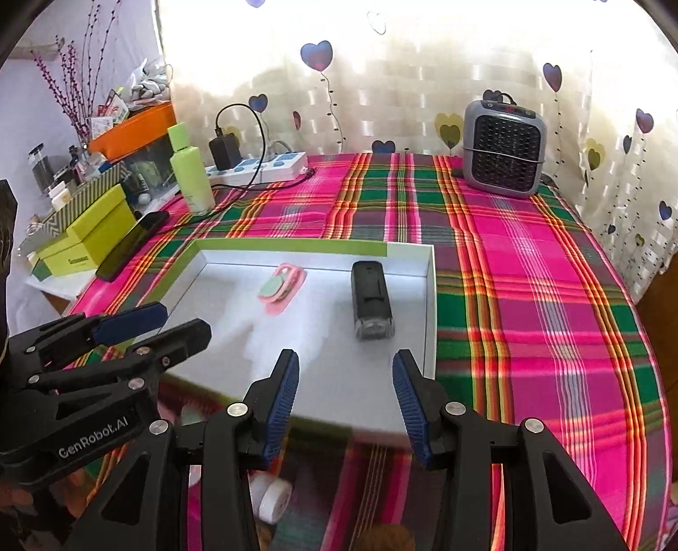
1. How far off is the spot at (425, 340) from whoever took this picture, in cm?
17.9 centimeters
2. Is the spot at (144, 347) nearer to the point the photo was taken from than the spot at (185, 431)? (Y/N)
N
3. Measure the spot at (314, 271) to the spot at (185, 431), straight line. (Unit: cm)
19.4 centimeters
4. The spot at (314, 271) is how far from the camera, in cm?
25.0 centimeters
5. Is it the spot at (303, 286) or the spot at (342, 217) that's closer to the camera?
The spot at (303, 286)
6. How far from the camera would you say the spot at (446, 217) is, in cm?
29.6 centimeters
